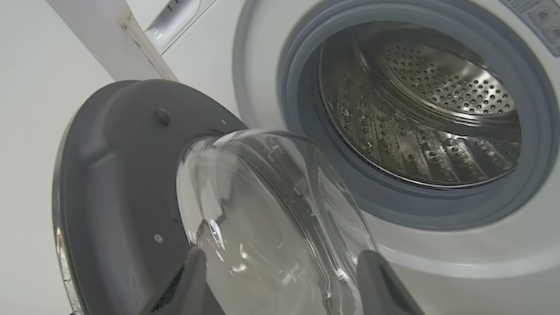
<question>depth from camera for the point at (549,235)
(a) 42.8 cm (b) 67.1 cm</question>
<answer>(a)</answer>
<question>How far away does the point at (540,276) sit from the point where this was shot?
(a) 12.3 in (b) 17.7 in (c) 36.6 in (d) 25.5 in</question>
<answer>(b)</answer>
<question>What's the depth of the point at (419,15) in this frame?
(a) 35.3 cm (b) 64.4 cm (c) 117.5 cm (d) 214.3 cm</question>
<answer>(a)</answer>
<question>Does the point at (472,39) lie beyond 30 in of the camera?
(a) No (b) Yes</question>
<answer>(a)</answer>
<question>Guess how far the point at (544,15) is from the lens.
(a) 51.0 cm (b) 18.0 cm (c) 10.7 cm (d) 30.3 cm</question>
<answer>(d)</answer>
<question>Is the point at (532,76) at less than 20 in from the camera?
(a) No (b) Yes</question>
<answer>(b)</answer>
